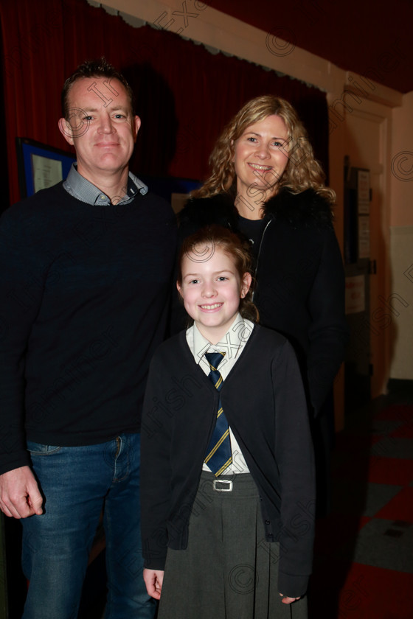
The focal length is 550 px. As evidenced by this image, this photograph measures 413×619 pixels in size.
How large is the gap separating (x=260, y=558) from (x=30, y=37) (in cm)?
205

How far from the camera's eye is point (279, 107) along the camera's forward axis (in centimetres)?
160

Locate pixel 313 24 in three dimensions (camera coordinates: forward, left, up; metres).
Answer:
(3.55, -0.69, 1.84)

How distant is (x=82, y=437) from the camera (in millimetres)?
1411

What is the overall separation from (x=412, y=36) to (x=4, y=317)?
3776 mm

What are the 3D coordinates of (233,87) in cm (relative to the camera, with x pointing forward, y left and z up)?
(332, -16, 135)

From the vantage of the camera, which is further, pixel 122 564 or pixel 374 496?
pixel 374 496

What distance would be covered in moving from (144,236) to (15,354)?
467mm

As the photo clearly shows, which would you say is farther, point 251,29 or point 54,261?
point 251,29

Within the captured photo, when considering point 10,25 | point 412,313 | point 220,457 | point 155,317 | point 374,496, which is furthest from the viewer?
point 412,313

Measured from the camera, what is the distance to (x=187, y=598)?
131 centimetres

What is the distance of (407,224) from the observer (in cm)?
551

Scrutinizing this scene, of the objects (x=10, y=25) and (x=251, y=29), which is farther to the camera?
(x=251, y=29)

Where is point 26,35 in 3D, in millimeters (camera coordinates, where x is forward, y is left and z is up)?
(2156, 706, 1079)

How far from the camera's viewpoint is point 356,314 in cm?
506

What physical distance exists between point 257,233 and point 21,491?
0.93 m

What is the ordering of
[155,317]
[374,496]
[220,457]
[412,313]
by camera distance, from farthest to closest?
[412,313]
[374,496]
[155,317]
[220,457]

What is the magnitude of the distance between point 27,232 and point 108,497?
777 millimetres

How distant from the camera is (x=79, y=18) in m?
2.39

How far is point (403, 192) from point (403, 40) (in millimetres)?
1820

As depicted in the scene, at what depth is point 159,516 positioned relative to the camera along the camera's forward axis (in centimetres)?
135

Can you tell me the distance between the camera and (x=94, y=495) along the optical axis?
1464 mm

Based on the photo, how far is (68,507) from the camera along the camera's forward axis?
1.42 meters
